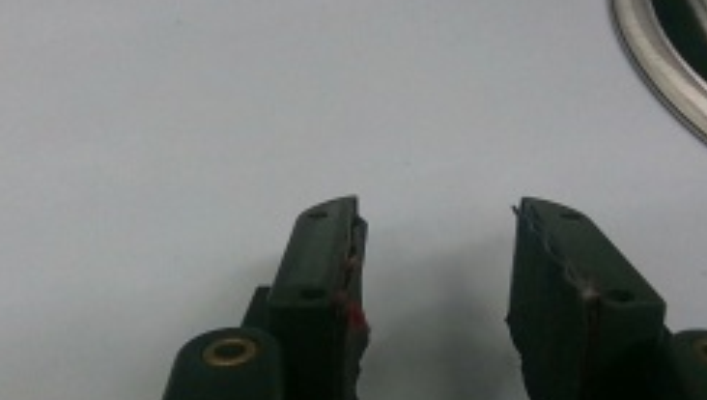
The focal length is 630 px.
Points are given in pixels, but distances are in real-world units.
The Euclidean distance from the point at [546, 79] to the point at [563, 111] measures 0.4 inches.
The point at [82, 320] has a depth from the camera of 5.0 inches.
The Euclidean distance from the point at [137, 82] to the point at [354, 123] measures 2.3 inches.
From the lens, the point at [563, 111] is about 5.7 inches away.
